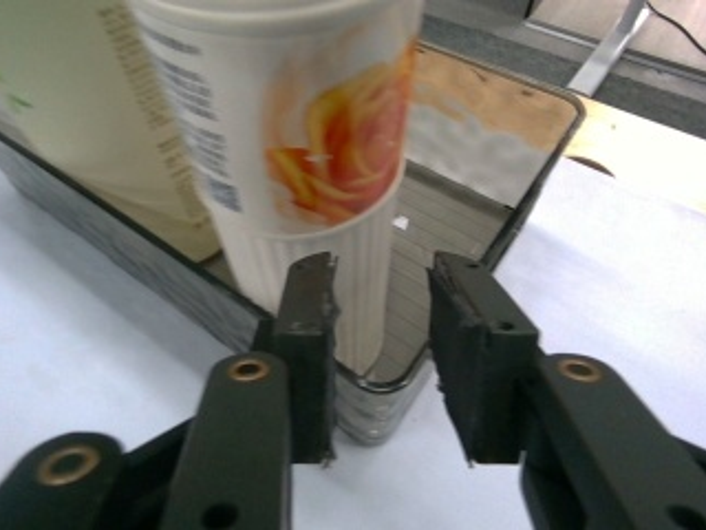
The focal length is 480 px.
Depth reading at the surface at 343,162, in centimetres?

9.4 centimeters

Which one is more distant from the lens: the surface at 118,411 or the surface at 535,354?

The surface at 118,411

I need the actual distance from the surface at 343,162 to the surface at 610,102, not the on-screen one. Measure in centimetres.

139.8 centimeters

